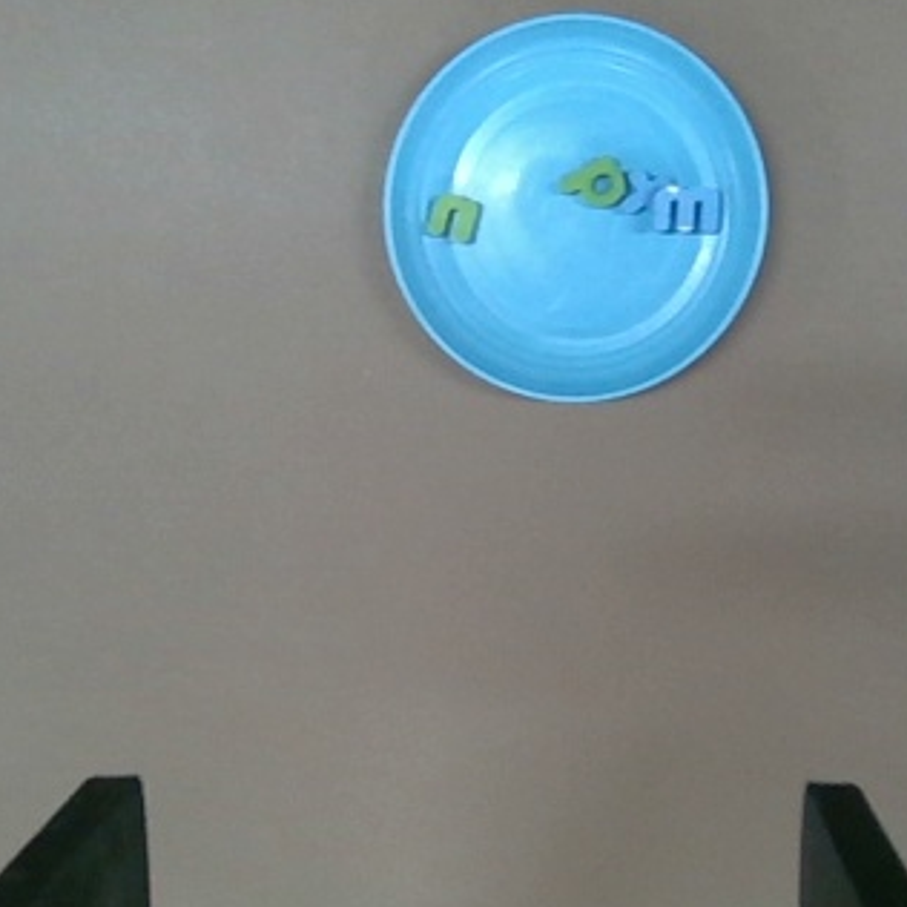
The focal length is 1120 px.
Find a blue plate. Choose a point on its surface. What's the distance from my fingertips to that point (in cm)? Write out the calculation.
Where the fingertips would meet: pixel (473, 846), depth ≈ 16.4 cm
Blue plate: pixel (575, 213), depth ≈ 60.2 cm
Ahead = object depth - fingertip depth = 60.2 - 16.4 = 43.8 cm
Right of the fingertips ≈ 2.8 cm
Down from the fingertips ≈ -17.7 cm
Straight-line distance = √(ahead² + right² + down²) = √(43.8² + 2.8² + (-17.7)²) = 47.3 cm
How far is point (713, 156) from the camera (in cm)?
58.9
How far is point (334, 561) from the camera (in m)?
0.642
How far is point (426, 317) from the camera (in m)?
0.593
